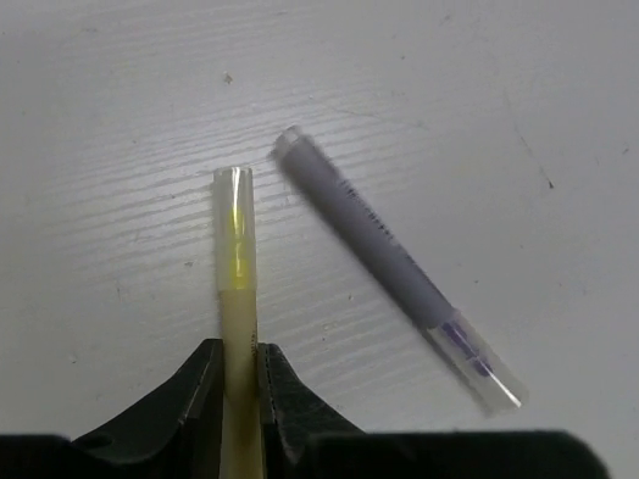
With only rightward moves allowed in the camera's view, which of the grey-purple pen at x=390, y=262 or the cream-yellow pen at x=238, y=274 should be moved to close the gap between them? -> the cream-yellow pen
From the camera's view, is it untrue that the cream-yellow pen at x=238, y=274 is not to the right of the grey-purple pen at x=390, y=262? -> no
